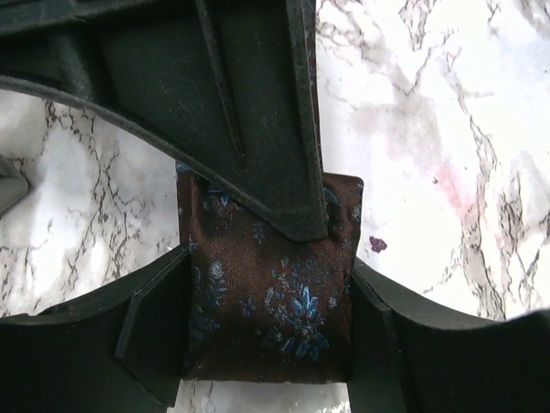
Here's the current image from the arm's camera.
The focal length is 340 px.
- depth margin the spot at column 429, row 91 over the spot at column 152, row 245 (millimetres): 41
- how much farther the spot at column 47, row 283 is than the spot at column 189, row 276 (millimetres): 27
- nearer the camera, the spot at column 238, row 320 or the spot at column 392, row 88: spot at column 238, row 320
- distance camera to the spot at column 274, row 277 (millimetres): 109
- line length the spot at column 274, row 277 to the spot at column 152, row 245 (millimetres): 71
